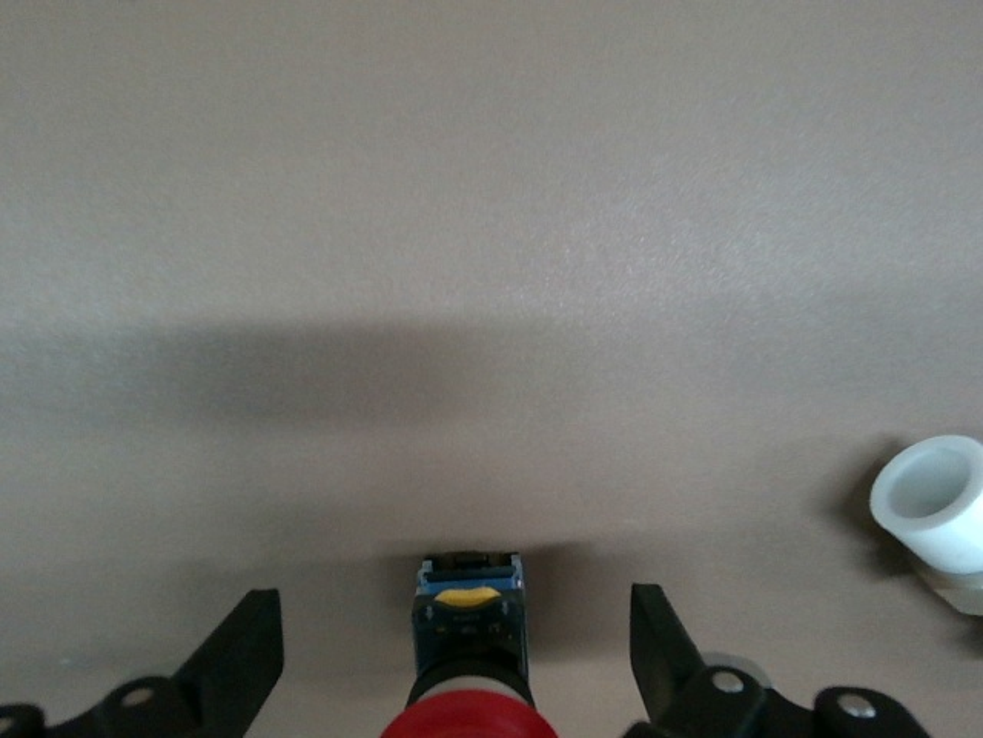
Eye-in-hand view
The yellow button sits 0.016 m from the gripper's fingertips.
